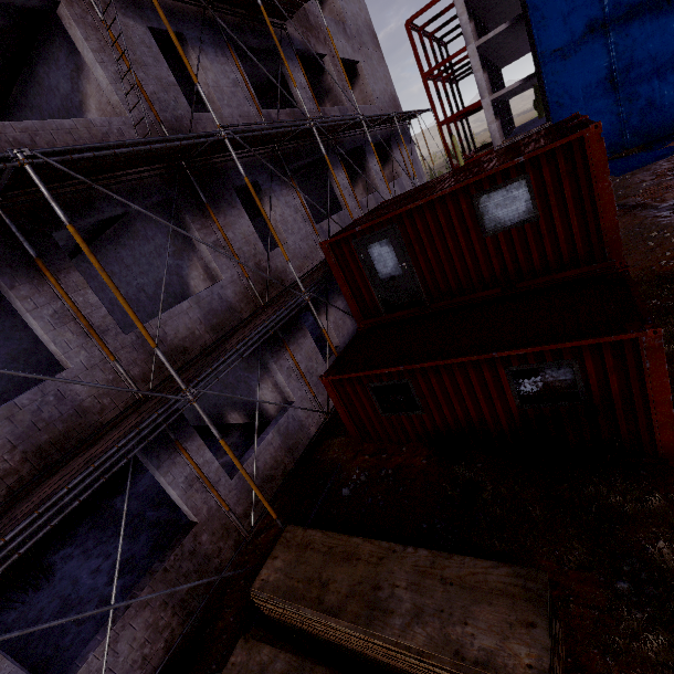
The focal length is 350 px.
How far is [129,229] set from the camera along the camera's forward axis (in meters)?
10.3

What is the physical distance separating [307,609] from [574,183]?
841 cm

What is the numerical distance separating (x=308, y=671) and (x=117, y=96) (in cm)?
1112

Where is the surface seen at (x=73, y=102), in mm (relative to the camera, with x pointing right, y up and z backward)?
(-6577, 5857, -8775)

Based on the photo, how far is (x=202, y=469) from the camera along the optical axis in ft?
25.3

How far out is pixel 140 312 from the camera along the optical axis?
40.3 feet

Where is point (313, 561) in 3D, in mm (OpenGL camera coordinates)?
(-389, -3664, -5747)

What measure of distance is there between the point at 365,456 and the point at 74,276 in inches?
276

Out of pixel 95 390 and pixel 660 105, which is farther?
pixel 660 105

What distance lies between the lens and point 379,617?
4588 mm

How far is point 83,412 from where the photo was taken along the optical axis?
6121 millimetres

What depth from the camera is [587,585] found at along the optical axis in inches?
193

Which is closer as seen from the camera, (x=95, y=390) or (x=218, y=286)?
(x=95, y=390)

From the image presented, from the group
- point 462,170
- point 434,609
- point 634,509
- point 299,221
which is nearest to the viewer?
point 434,609

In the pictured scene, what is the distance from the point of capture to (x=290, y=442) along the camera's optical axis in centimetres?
992

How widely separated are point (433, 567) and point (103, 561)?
9.28 metres

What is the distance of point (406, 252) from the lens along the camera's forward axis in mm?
8531

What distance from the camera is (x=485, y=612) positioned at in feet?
13.6

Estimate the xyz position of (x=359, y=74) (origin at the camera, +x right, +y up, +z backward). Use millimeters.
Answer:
(1233, 14368, -19417)

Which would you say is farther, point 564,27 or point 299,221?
point 564,27

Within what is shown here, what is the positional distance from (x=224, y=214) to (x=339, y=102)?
36.9 feet

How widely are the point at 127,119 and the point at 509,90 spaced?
32.0 m

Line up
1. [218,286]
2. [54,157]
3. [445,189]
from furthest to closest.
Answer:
[218,286]
[445,189]
[54,157]
